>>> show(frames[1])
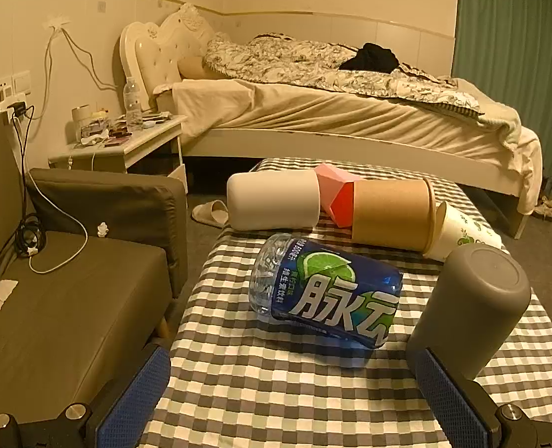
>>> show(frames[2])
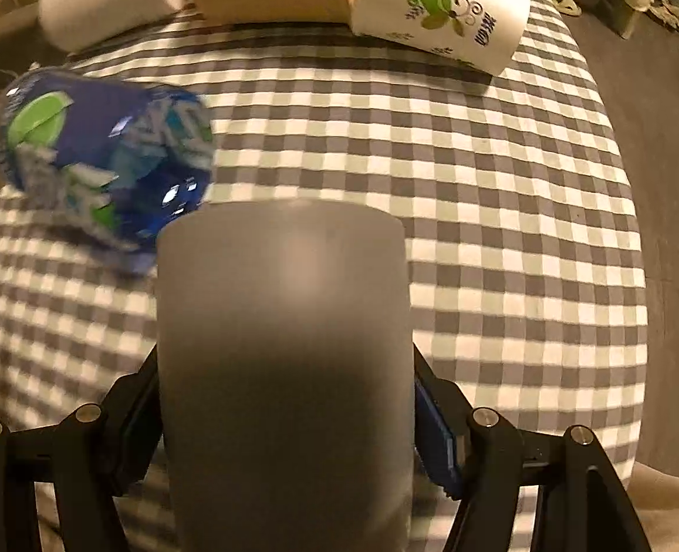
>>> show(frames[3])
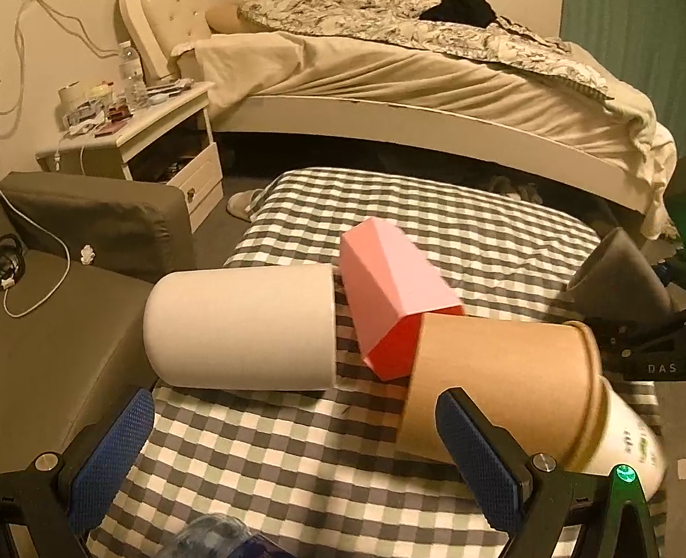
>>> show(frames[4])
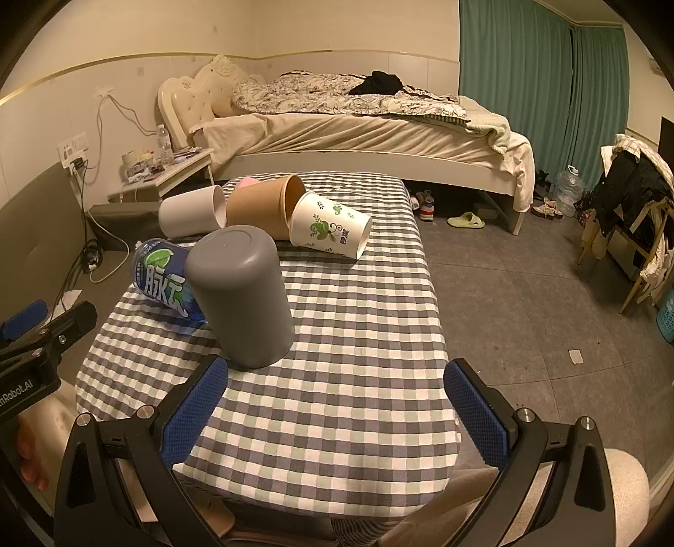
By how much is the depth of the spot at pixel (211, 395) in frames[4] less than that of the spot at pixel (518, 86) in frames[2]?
8.2 centimeters
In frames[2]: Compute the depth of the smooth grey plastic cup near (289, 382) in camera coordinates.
7.0 centimeters
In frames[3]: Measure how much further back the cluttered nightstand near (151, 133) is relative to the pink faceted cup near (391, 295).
56.9 centimeters
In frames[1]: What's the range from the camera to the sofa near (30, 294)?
52.6 centimeters
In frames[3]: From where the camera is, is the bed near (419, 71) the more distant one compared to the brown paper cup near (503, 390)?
Yes
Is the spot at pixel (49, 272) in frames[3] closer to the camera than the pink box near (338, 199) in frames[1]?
No
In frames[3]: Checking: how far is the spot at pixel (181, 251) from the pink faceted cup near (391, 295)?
48.1 centimeters
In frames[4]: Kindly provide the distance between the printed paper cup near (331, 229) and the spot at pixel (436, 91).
273.7 centimeters
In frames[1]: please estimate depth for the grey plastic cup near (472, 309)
15.1 centimeters
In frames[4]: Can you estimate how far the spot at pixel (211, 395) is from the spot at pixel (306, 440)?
10.5 centimeters
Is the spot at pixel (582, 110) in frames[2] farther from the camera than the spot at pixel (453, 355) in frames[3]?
Yes
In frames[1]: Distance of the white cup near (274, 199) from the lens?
34.0 centimeters
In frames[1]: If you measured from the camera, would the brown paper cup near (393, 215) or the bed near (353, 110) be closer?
The brown paper cup
